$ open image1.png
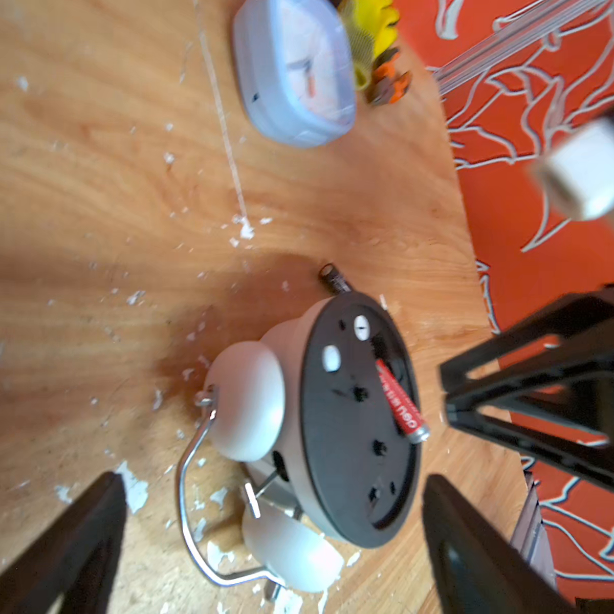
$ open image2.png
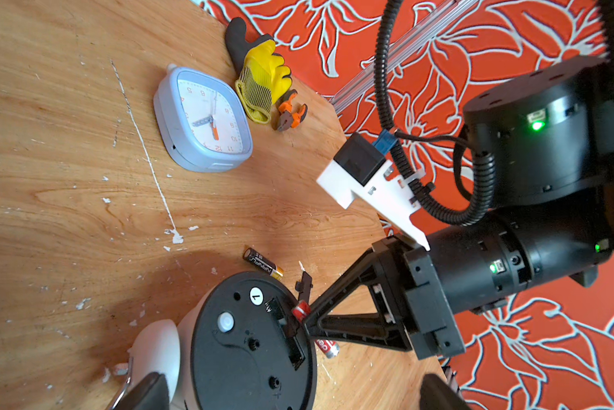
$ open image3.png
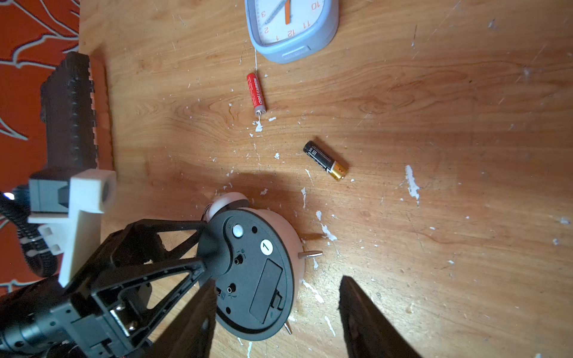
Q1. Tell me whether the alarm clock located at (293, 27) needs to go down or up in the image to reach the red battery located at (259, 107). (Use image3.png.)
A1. down

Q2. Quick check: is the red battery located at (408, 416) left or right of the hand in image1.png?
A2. right

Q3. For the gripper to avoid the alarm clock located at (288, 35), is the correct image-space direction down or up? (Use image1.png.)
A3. down

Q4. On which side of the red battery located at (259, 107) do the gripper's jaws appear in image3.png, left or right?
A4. right

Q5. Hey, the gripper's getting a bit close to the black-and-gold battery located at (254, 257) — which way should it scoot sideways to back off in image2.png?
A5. right

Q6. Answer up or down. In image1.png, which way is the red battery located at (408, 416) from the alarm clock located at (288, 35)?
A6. down

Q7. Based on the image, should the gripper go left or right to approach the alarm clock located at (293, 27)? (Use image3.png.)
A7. right

